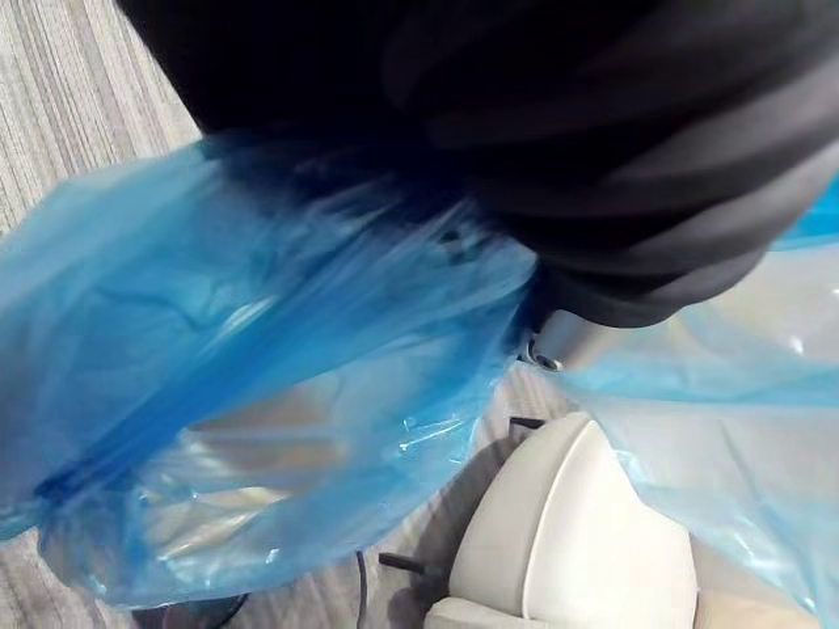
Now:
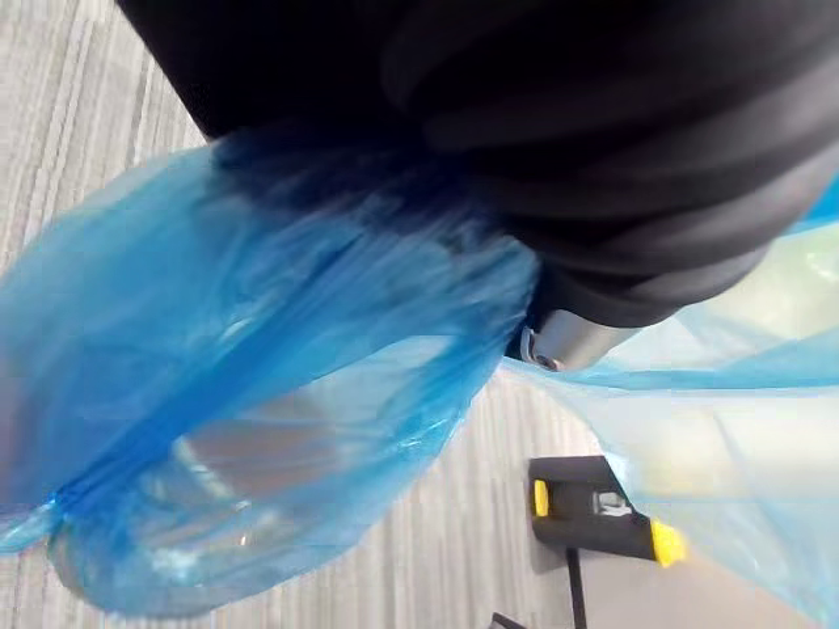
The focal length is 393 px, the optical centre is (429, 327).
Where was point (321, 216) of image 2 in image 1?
moved
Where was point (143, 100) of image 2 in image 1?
out of view
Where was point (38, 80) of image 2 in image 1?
out of view
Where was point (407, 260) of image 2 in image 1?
moved
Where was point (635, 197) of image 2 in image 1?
on the gripper
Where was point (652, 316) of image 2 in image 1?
on the gripper
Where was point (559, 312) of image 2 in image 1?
on the gripper
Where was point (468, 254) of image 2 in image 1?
moved
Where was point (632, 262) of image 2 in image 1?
on the gripper
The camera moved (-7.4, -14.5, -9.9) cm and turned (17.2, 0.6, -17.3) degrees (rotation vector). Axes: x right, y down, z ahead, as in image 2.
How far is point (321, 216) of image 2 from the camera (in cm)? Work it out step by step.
Match in image 1: it moved, so can't triangulate
Depth by eye ~ 8.2 cm
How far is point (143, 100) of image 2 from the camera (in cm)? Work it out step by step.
Match in image 1: out of view, so can't triangulate
Depth by eye ~ 64.0 cm
